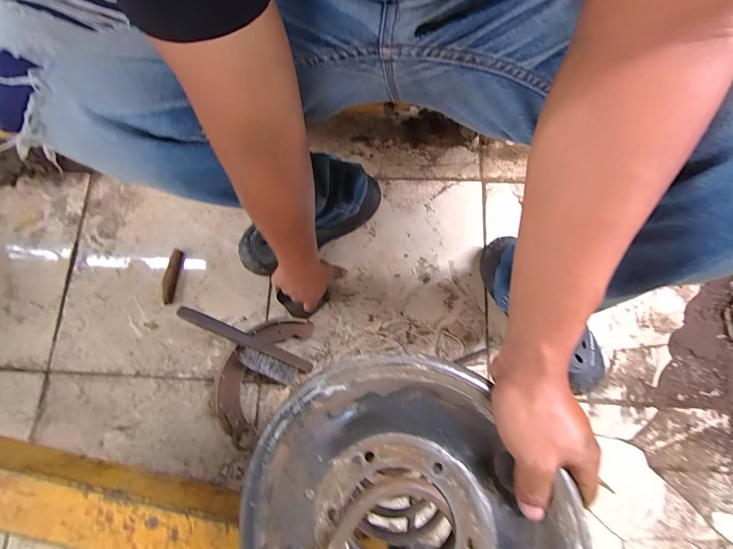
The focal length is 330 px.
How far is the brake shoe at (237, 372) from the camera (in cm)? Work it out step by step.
Edges: (304, 320), (236, 449)
Real size across the line of sight ≈ 25.4 cm
Size in pixels = √((304 - 236)² + (449 - 320)²) = 146 px
Depth = focal length × real size / size in pixels = 330 × 25.4 / 146 = 57.4 cm
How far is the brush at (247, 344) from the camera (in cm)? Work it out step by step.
Edges: (178, 308), (308, 373)
Real size across the line of sight ≈ 24.4 cm
Size in pixels = √((308 - 178)² + (373 - 308)²) = 145 px
Depth = focal length × real size / size in pixels = 330 × 24.4 / 145 = 55.5 cm
